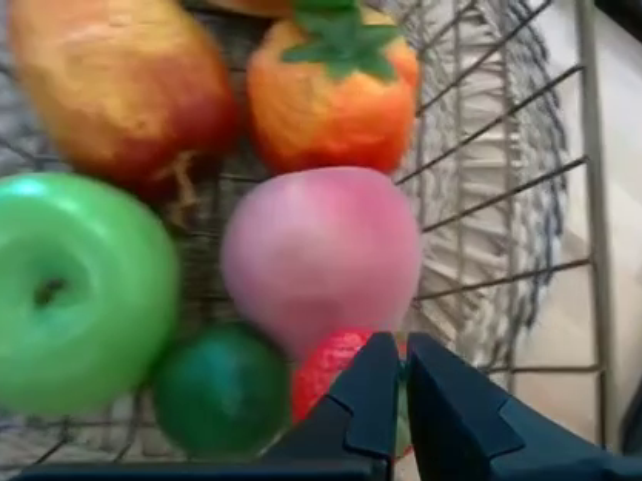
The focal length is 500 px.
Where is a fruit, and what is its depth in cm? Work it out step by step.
Position in the image: (43, 275)
Edges: (42, 174), (42, 413)
Size in pixels = 413 - 174 = 239 px
Real size ≈ 7.3 cm
Depth = focal length · real size / size in pixels = 500 · 7.3 / 239 = 15.3 cm
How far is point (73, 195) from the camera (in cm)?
15.3
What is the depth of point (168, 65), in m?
0.165
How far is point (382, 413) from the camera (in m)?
0.069
